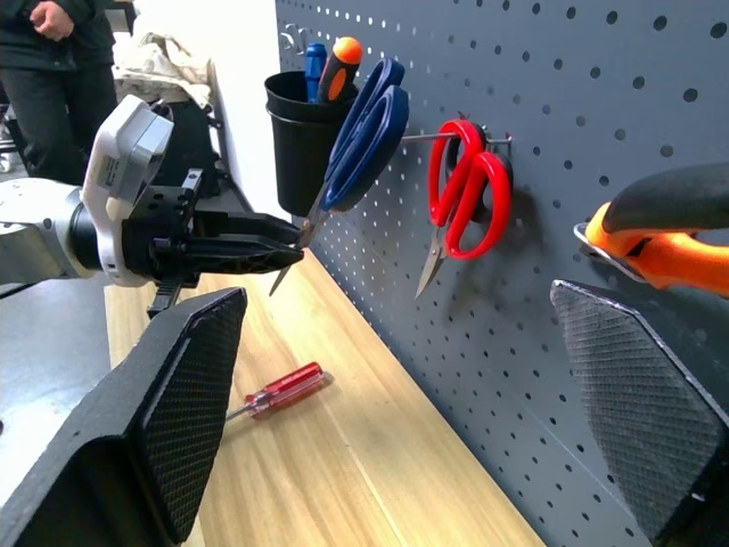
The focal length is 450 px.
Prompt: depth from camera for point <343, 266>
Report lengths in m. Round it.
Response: 0.60 meters

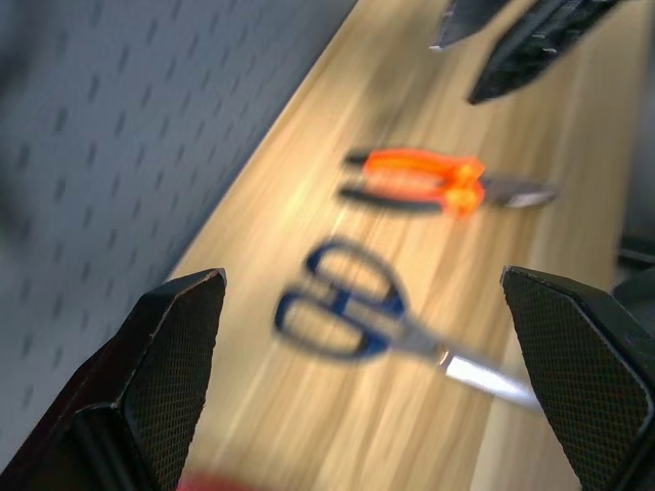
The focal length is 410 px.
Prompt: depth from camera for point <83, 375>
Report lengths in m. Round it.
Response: 0.06 meters

